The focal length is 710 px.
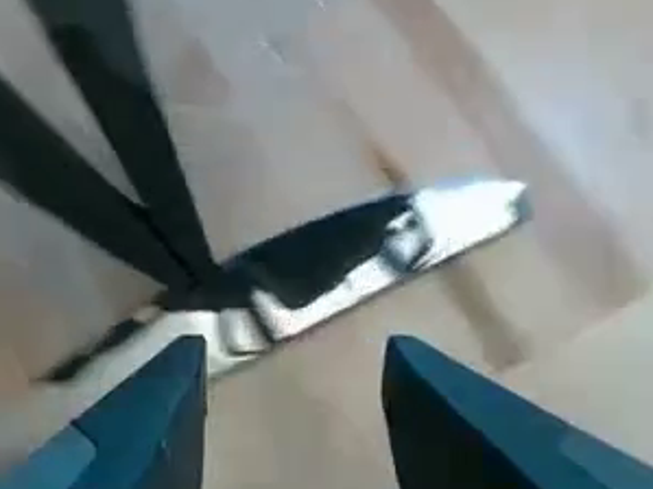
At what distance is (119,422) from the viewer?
7.2 cm

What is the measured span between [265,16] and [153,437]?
0.106 meters

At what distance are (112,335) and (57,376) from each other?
0.59 inches

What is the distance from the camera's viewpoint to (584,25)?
5.25 inches

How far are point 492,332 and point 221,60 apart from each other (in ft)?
0.257

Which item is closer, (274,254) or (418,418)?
(418,418)

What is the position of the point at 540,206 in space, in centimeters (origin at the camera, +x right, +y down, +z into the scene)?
(3.6, -0.7, 12.7)

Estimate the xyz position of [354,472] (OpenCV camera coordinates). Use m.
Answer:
(0.004, 0.039, 0.123)

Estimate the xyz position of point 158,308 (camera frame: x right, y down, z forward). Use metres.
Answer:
(-0.034, 0.013, 0.139)

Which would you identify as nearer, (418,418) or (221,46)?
(418,418)

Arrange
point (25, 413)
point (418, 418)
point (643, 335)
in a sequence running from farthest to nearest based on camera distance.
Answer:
point (25, 413)
point (643, 335)
point (418, 418)

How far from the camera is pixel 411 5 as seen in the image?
143 mm

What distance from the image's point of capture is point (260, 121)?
14.4 centimetres

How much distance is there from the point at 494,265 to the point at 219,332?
52 millimetres

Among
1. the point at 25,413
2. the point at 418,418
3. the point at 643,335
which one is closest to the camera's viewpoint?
the point at 418,418

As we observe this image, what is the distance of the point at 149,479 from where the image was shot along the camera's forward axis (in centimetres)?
6.2

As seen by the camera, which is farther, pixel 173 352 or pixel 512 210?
pixel 512 210

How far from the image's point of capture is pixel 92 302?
143mm

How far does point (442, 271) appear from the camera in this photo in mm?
129

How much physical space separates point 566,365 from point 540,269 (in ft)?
0.054

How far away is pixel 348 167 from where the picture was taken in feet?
0.451

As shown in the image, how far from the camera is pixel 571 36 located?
5.26 inches

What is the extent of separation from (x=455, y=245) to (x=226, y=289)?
43 millimetres
